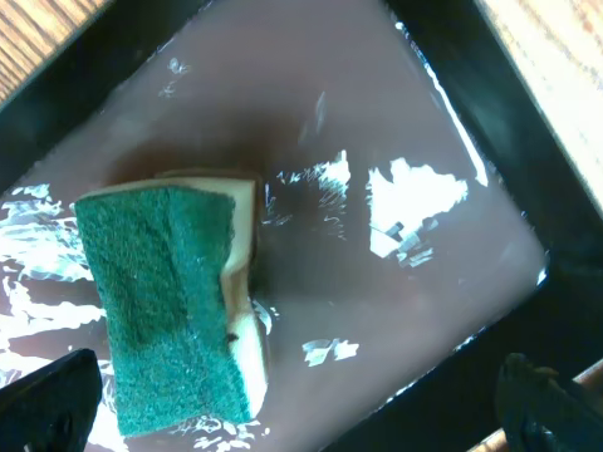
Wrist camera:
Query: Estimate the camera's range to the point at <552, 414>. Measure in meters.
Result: around 0.076m
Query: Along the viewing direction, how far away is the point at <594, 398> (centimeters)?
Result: around 7.1cm
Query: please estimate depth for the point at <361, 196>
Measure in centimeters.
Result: around 16.0cm
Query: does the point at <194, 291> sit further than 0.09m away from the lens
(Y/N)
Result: Y
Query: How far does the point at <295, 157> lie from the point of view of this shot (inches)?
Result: around 6.0in
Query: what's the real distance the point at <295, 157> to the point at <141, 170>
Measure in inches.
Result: around 2.2in
